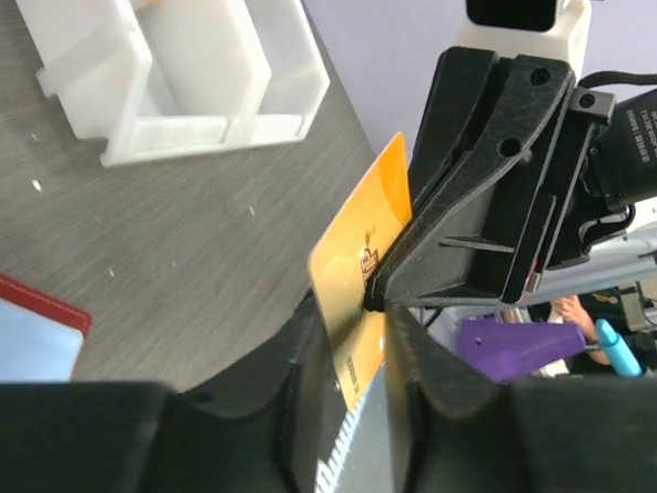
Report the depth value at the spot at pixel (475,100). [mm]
Approximately 188 mm
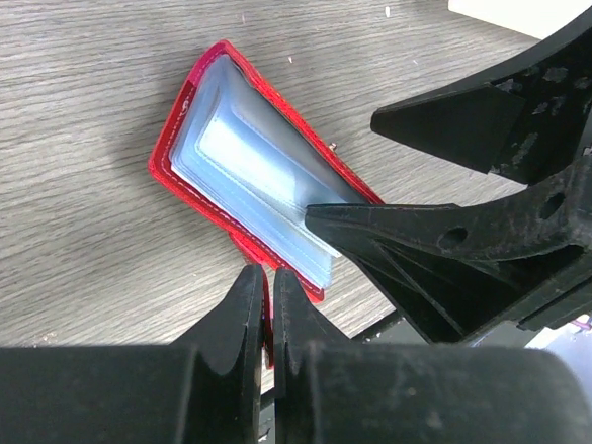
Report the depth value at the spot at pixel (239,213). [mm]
Approximately 173 mm
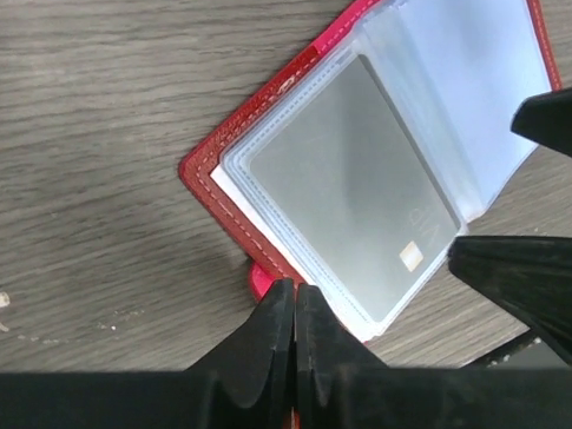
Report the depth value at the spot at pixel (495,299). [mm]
Approximately 137 mm
